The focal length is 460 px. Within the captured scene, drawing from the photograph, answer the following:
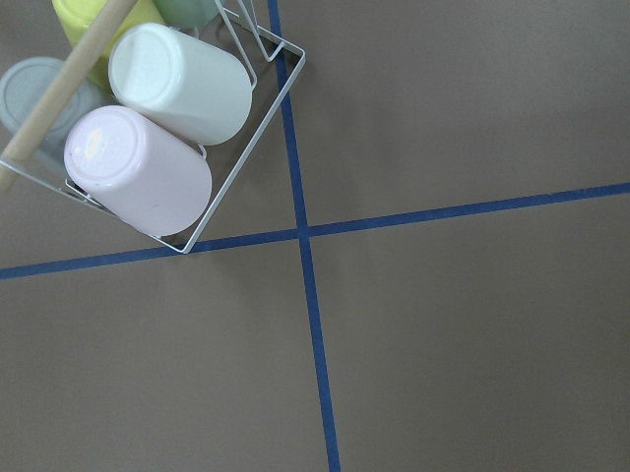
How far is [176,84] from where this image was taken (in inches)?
11.27

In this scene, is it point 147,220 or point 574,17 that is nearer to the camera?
point 147,220

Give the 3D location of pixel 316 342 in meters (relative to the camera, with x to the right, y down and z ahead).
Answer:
(0.001, 0.094, 0.414)

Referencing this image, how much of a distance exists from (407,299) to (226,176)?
8.04 inches

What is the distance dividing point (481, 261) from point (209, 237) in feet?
0.831

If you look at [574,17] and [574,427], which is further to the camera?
[574,17]

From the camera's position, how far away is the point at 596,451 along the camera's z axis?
39.5 centimetres

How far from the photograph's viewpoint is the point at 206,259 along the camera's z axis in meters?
0.426

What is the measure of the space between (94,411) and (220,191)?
0.229 m

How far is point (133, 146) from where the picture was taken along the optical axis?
273mm

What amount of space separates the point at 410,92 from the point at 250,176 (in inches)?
6.90

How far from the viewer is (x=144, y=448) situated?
404 millimetres

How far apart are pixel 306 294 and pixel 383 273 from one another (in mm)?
73

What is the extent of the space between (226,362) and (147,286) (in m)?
0.102

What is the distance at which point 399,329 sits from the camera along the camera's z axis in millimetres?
414

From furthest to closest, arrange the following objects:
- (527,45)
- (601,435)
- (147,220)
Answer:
(527,45), (601,435), (147,220)

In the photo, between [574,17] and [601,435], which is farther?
[574,17]

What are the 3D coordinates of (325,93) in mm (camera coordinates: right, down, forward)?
(10, -141, 446)

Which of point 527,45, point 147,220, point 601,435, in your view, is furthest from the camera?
point 527,45

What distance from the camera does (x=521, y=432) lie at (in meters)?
0.399

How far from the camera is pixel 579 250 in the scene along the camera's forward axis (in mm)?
420

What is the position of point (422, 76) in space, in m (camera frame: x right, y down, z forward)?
(0.105, -0.159, 0.446)

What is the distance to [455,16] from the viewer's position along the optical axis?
45.4 cm
